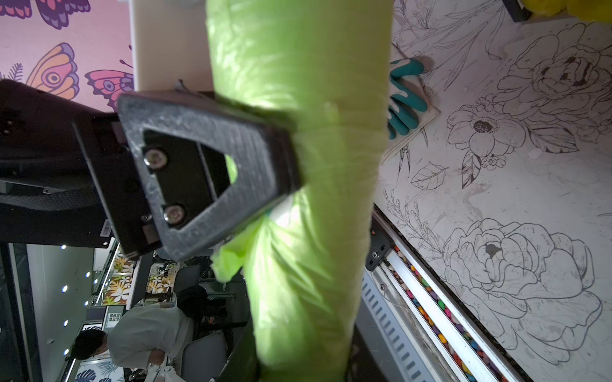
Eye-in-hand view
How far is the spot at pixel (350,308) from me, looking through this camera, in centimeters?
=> Its depth is about 6.5 centimeters.
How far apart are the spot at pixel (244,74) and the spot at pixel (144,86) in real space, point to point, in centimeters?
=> It comes to 7.4 centimeters.
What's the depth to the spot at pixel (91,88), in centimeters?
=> The spot at pixel (91,88) sits about 45.2 centimeters away.
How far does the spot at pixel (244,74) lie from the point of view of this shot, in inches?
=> That's 2.1 inches.
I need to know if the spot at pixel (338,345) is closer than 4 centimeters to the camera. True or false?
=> False
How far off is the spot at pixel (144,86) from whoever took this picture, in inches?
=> Approximately 3.9 inches.
